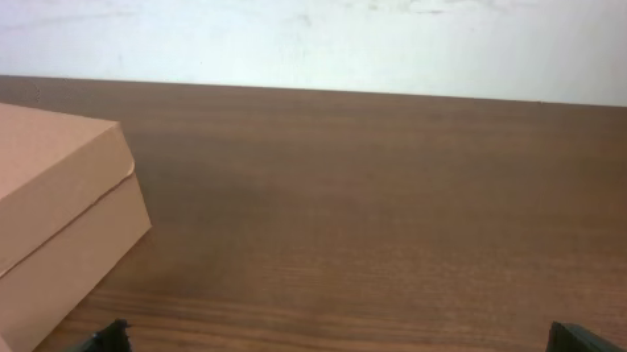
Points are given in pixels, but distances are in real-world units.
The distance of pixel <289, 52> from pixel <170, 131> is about 196 millimetres.
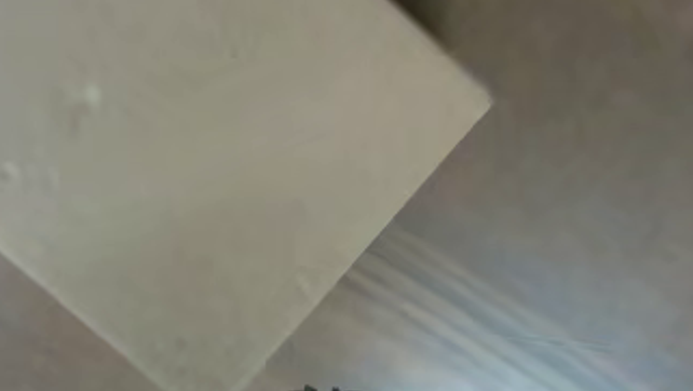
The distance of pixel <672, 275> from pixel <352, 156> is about 194 millimetres.
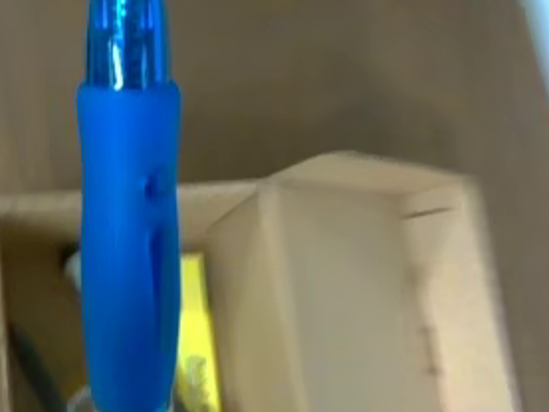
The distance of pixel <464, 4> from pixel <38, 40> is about 323 millimetres.
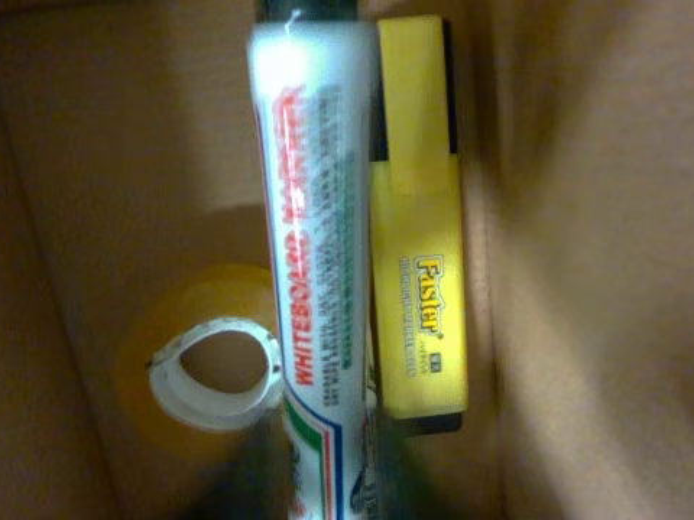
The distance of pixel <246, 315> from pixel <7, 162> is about 76 millimetres.
